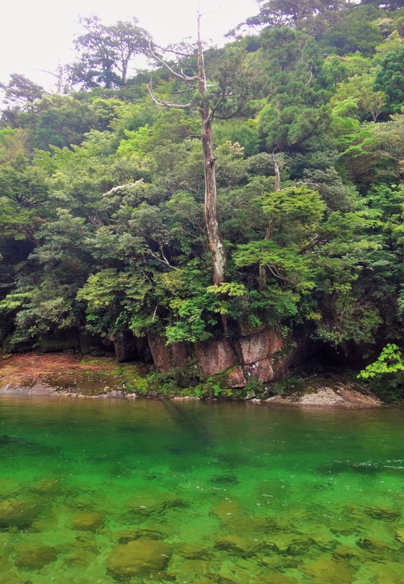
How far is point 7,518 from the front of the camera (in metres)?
5.49

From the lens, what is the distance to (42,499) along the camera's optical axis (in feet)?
20.3

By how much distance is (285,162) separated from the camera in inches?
656

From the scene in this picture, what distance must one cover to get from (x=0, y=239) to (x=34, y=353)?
20.1 ft

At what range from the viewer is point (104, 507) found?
19.4 ft

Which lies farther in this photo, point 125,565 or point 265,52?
point 265,52

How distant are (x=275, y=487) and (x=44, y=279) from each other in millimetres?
15447

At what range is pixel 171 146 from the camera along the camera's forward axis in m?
18.6

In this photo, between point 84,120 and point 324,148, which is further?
point 84,120

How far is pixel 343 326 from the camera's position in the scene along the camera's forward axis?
14.1 metres

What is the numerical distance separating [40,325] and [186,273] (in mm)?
8026

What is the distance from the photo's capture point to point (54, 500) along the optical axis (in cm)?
615

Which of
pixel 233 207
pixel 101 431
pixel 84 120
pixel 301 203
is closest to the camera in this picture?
pixel 101 431

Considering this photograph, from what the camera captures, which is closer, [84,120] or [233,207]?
[233,207]

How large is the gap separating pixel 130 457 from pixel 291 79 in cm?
1843

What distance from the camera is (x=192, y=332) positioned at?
14.2 meters

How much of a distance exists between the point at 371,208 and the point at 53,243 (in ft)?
46.9

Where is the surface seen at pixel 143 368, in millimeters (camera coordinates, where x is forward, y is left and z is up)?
(16272, 2523, -3287)

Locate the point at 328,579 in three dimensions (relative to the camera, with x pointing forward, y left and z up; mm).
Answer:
(4259, -1400, -3179)

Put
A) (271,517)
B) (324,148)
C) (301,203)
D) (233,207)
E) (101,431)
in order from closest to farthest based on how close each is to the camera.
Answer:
(271,517) → (101,431) → (301,203) → (233,207) → (324,148)

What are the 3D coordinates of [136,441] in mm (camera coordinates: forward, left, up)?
(9380, 1604, -3665)

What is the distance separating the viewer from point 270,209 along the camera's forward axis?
1272cm

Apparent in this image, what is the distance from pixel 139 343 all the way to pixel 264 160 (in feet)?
32.8
